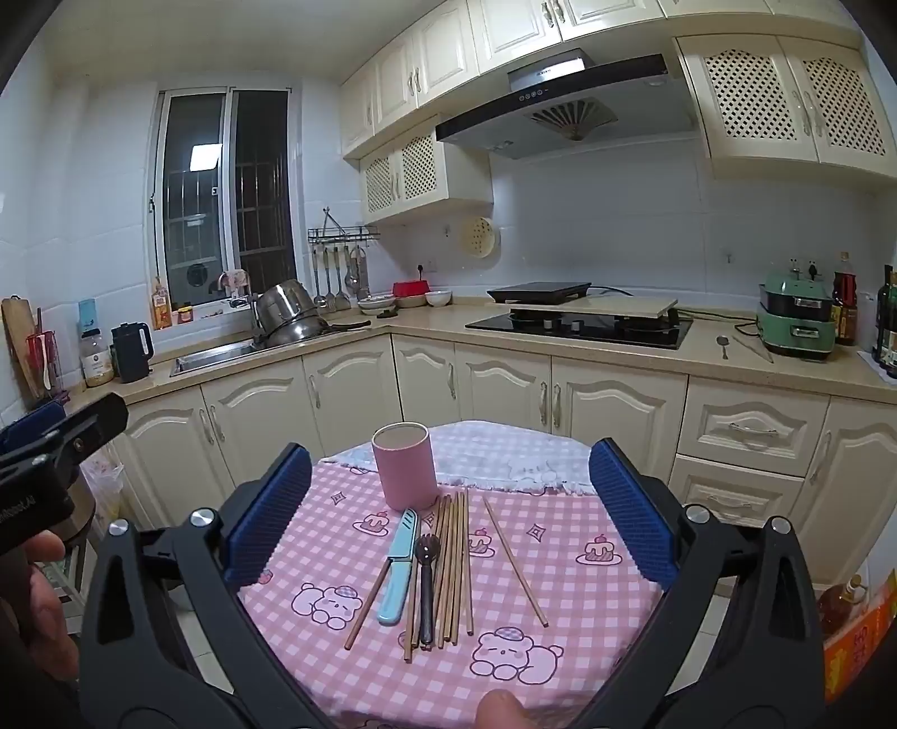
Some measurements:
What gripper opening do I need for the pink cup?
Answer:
It's about 79 mm across.
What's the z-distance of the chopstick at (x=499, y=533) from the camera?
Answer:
Around 402 mm.
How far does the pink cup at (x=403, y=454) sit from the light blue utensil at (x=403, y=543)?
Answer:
I get 121 mm.
